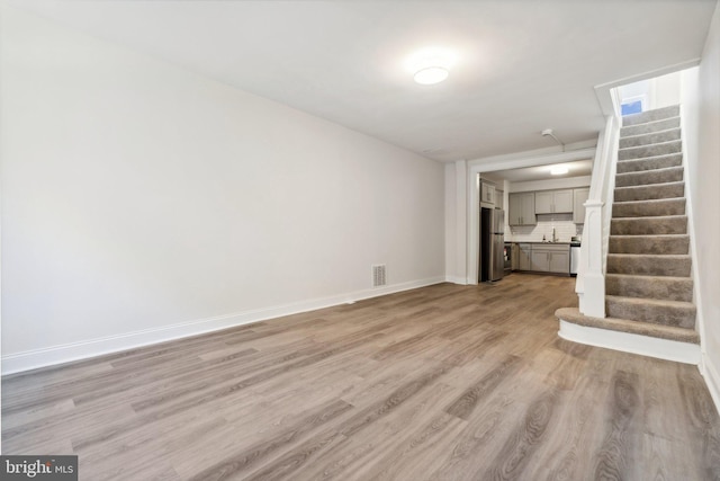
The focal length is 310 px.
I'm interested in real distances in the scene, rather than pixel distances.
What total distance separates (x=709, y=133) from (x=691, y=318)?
1.51 meters

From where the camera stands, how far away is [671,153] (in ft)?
14.2

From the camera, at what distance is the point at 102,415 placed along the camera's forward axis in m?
1.71

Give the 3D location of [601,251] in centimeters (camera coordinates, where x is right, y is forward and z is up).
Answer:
(229, 291, -11)

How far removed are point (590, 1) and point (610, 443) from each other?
271cm

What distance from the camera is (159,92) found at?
2.83 metres

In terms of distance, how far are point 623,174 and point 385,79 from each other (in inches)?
150

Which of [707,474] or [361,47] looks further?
[361,47]

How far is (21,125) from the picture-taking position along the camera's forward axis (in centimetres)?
223

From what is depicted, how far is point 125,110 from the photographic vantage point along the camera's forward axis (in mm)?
2648

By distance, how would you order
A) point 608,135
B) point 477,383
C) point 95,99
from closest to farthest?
1. point 477,383
2. point 95,99
3. point 608,135

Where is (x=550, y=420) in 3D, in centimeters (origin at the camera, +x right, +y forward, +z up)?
(102, 164, -96)

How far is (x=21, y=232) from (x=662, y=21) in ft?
16.3

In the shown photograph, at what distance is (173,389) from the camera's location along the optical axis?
2.00 meters

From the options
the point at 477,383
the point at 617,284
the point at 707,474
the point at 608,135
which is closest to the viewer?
the point at 707,474

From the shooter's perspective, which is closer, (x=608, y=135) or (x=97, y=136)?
(x=97, y=136)

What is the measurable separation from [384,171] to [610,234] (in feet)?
10.7

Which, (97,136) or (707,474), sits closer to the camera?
(707,474)

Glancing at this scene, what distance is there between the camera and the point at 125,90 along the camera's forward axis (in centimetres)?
265

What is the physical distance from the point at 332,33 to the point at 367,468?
2.84 metres

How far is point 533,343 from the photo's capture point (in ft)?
9.29

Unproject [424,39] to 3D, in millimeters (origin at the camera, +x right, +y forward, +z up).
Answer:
(529, 2508, 1637)

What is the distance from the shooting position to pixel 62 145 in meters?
2.38
